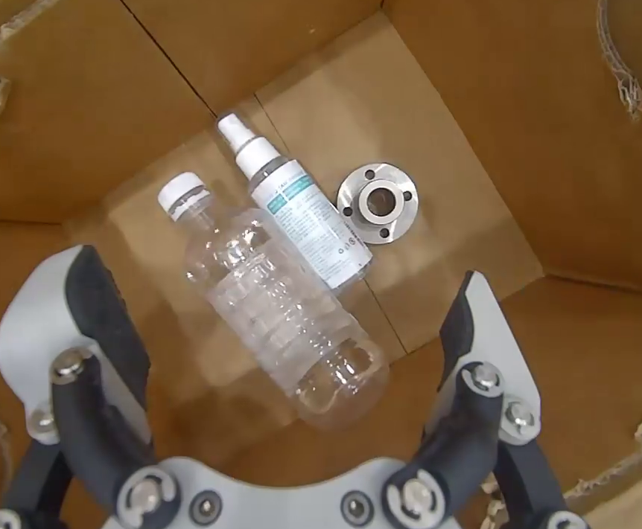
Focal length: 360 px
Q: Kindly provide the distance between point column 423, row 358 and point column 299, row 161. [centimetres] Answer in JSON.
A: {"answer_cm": 15.4}
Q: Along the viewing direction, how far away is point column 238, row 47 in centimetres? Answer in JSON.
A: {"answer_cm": 18.7}
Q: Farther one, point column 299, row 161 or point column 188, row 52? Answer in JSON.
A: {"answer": "point column 299, row 161"}
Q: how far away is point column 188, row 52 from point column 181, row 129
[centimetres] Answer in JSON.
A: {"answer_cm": 6.6}
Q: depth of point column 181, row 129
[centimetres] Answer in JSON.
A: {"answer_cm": 22.6}
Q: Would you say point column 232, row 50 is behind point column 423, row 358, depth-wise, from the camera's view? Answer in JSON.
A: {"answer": false}
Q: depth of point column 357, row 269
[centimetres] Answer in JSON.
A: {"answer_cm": 22.6}
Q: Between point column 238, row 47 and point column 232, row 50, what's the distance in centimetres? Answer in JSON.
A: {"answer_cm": 0.4}
